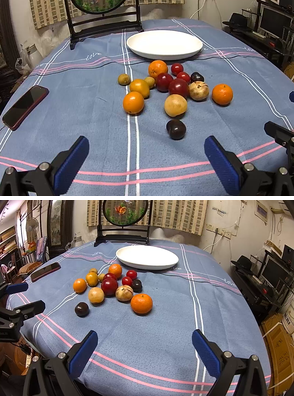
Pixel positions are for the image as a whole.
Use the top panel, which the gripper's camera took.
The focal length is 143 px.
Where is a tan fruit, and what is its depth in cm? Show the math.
Location: (175, 105)
Edges: (164, 105), (187, 105)
Span in pixels = 187 - 164 = 23 px
Physical span: about 3.8 cm
Depth = focal length * physical span / span in pixels = 143 * 3.8 / 23 = 23.6 cm
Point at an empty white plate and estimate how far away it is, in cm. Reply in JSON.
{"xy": [165, 44], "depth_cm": 48.6}
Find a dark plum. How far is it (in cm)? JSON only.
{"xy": [176, 129], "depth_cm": 19.8}
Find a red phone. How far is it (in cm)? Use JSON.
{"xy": [25, 107], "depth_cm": 26.8}
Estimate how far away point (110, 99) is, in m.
0.283
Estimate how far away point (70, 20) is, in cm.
54.3
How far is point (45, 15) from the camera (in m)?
0.901
